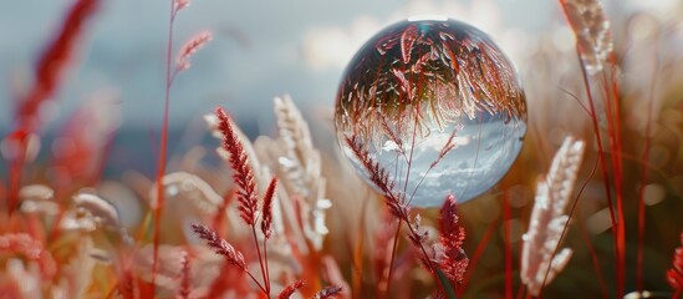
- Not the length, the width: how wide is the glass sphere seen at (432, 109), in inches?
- 3.2 inches.
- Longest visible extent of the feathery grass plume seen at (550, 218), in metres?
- 0.066 metres.
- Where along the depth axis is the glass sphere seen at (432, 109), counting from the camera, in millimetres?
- 576 millimetres.
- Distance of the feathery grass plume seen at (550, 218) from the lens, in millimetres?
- 561 millimetres.
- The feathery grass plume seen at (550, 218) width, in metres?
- 0.015 metres.
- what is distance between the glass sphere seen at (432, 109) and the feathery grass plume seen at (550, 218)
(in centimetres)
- 6.7 centimetres.
